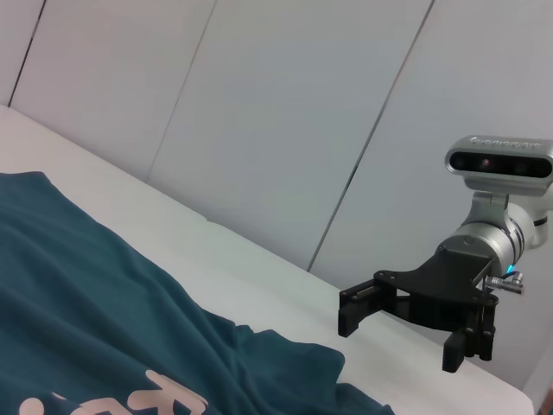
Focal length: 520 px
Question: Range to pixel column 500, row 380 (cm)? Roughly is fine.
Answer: 77 cm

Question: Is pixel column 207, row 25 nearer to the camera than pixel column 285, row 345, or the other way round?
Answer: Pixel column 285, row 345

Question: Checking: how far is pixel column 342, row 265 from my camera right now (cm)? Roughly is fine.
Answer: 90 cm

